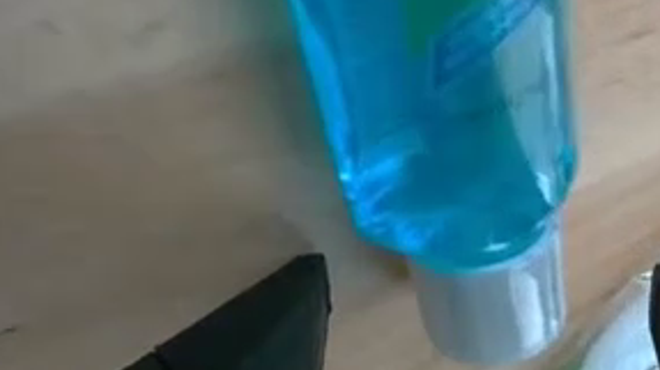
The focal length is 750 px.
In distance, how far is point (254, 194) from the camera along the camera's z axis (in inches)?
3.97

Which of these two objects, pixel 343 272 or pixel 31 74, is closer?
pixel 31 74

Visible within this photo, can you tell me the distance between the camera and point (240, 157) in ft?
0.319

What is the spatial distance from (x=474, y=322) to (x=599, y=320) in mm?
57

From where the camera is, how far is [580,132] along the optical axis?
123mm

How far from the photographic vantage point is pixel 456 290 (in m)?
0.101

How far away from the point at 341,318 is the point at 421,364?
0.022 meters

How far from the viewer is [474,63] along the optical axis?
0.081 m

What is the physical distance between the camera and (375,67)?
82 millimetres

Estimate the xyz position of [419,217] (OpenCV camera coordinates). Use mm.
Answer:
(12, 4, 93)

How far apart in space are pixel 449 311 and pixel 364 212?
0.020m

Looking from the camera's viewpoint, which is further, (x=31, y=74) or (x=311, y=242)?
(x=311, y=242)

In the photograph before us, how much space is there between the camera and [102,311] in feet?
0.325

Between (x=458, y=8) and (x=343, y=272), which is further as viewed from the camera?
(x=343, y=272)

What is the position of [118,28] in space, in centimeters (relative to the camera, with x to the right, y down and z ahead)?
(-2.3, -1.7, 8.4)

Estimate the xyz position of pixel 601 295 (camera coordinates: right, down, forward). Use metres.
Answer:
(0.055, 0.022, 0.146)

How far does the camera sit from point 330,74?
0.279 ft

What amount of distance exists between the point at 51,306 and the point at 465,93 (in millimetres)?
57

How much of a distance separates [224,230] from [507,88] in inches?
1.65

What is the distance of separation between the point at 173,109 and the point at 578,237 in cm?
8.1

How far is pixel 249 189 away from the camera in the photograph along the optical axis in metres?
0.100
